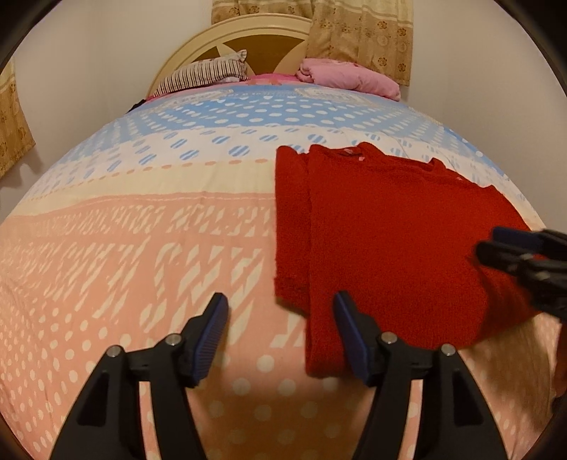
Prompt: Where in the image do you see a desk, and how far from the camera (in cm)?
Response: not in this picture

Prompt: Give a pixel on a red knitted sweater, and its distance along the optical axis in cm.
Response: column 389, row 219, 16.4 centimeters

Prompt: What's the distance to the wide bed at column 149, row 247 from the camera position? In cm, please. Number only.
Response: 15.9

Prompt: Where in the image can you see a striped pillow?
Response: column 206, row 76

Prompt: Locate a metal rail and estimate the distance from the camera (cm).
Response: not visible

